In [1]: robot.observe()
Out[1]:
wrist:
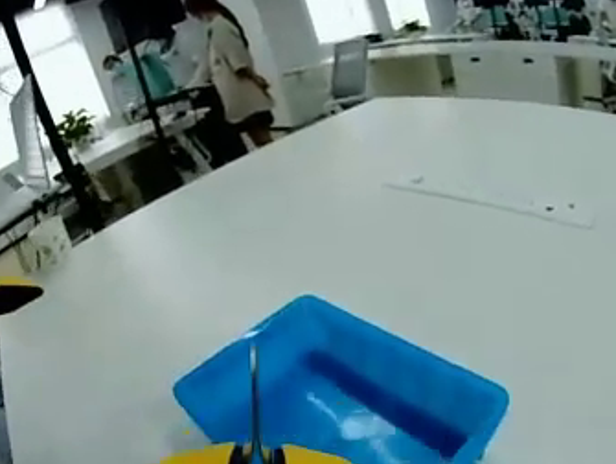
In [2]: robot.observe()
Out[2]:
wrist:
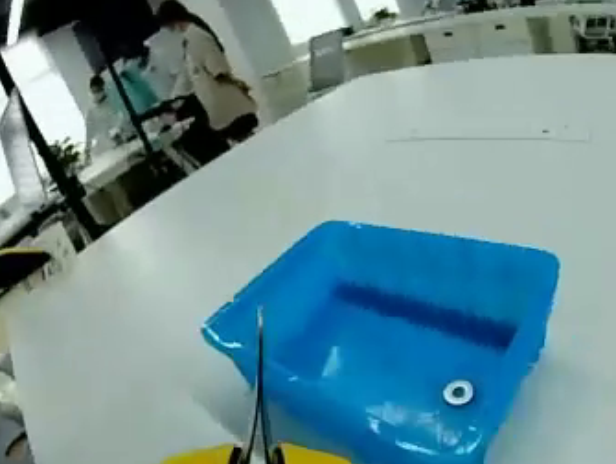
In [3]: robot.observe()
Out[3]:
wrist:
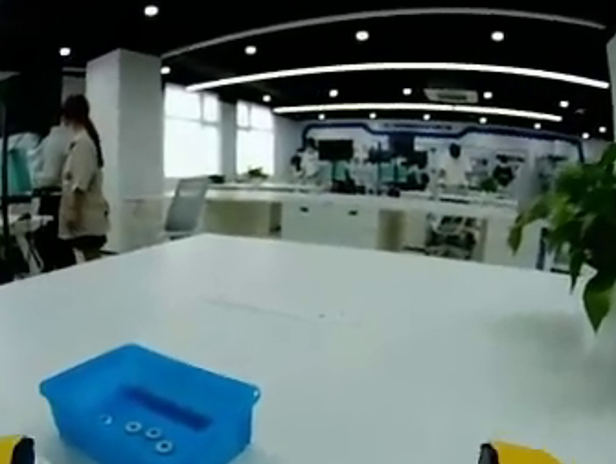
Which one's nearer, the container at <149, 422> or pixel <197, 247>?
The container at <149, 422> is in front.
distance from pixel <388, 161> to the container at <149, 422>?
Looks like 524.2cm.
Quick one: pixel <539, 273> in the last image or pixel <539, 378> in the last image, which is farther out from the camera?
Pixel <539, 273> in the last image lies farther out.
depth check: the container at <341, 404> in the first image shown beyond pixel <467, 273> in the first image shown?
nope
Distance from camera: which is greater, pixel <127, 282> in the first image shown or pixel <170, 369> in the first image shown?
It's pixel <127, 282> in the first image shown.
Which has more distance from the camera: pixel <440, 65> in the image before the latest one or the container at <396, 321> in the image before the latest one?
Pixel <440, 65> in the image before the latest one is further.
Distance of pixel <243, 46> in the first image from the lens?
About 209.0cm from the camera.
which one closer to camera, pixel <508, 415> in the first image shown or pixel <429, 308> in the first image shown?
Pixel <508, 415> in the first image shown, it seems.
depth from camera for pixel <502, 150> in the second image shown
It's 40.2cm away.
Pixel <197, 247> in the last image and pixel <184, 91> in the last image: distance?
Straight line: 456.0cm.
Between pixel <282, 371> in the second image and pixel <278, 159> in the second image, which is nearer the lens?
Pixel <282, 371> in the second image is closest.
